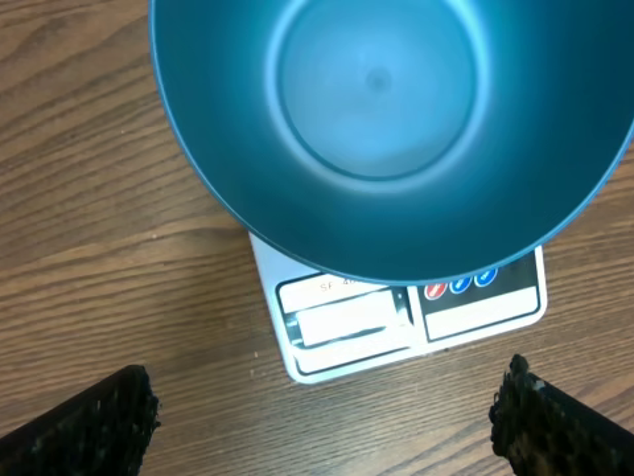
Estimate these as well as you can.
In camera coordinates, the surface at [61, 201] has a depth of 23.7 centimeters.
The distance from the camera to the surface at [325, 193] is 19.5 centimeters.
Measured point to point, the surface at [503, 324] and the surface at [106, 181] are 23.4 centimeters apart.
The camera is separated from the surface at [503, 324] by 23.9 centimeters.
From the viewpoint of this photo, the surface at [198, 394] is 24.9 centimeters away.
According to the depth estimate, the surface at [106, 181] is 23.7 centimeters from the camera.
